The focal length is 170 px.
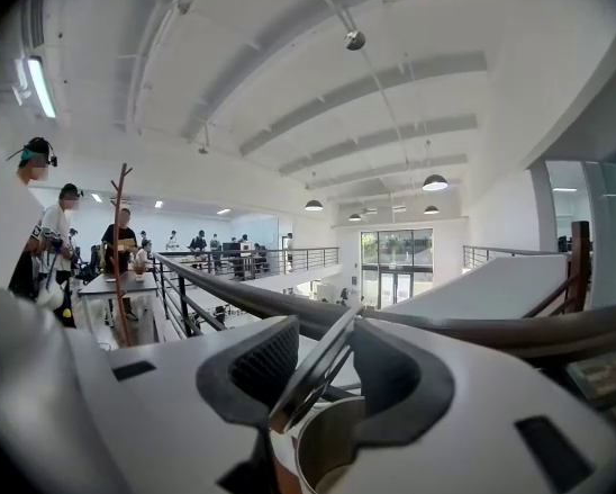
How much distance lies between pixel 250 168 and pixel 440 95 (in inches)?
204.07

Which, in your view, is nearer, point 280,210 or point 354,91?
point 354,91

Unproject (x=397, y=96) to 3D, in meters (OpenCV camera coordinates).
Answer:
(1.550, -2.709, 2.130)

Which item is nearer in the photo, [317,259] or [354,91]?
[354,91]

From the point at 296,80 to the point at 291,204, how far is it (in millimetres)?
3993

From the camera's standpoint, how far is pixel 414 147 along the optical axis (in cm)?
348.2

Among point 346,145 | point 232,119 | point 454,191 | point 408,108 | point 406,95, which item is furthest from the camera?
point 454,191

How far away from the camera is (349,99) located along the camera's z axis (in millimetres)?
2326

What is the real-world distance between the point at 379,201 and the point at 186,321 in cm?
677.1

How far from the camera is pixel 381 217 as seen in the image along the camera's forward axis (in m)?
6.16

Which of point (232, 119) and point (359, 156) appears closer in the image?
point (232, 119)

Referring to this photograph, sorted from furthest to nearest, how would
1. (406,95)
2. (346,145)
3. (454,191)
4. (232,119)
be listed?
(454,191)
(346,145)
(232,119)
(406,95)

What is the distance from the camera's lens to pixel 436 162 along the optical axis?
147.03 inches

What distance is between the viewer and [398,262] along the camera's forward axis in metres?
5.80

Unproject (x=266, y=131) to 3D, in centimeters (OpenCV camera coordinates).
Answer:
(-103.7, -274.1, 352.7)

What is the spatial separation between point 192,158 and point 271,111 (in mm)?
2565

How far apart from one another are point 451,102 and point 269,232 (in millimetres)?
6198

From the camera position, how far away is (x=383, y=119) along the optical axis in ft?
9.48

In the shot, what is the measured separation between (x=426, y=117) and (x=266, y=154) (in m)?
4.23

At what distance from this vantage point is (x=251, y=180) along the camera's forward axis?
502.2 centimetres

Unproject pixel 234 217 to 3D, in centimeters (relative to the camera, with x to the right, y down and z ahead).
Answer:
(-252.0, -96.9, 556.1)

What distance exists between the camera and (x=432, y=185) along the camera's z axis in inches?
106.35

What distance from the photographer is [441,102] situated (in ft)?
6.49
